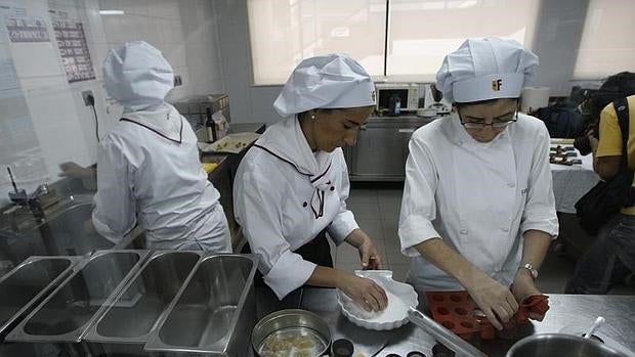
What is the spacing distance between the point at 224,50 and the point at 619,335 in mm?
3994

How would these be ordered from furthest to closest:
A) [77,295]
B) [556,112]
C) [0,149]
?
[556,112] → [0,149] → [77,295]

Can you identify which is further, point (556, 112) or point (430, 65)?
point (430, 65)

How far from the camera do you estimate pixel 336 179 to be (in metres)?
1.31

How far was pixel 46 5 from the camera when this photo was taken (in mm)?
1639

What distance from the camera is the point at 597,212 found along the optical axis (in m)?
1.73

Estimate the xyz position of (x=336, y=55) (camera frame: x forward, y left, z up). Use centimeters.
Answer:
(104, -5, 36)

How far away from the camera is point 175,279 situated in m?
1.00

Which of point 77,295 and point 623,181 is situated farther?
point 623,181

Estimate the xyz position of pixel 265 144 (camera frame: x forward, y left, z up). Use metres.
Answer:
(1.06, 0.15, 0.10)

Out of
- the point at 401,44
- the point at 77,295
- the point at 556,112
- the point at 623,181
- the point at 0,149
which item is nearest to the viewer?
the point at 77,295

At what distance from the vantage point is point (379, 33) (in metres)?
3.82

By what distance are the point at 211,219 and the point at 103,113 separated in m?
0.97

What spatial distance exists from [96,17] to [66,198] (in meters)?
1.08

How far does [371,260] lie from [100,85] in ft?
5.79

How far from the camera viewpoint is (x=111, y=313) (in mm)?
797

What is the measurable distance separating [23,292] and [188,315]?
44 centimetres

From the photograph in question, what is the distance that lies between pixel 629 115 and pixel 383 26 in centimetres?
271

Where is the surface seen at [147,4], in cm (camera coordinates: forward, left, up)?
(258, 121, 125)

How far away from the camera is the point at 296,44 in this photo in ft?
12.9

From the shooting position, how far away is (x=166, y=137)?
1.44m

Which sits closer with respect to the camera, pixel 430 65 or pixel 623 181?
pixel 623 181

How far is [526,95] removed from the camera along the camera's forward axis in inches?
139
